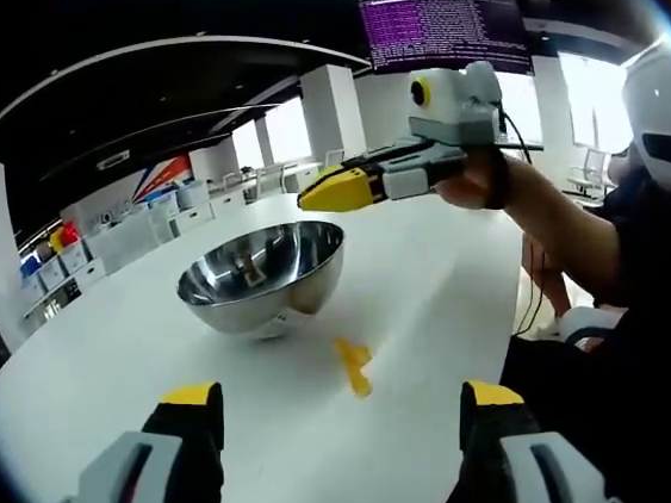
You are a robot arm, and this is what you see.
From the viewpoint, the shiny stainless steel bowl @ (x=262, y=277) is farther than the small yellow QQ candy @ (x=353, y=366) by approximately 10.2 centimeters.
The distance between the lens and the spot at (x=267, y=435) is 15.6 centimeters.
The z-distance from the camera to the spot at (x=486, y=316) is 22.8 centimeters.
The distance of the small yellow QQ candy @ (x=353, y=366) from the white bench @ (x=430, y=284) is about 15.7 centimeters.
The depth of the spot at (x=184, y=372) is 23.3 centimeters.
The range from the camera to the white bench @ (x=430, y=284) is 30.9 centimeters.
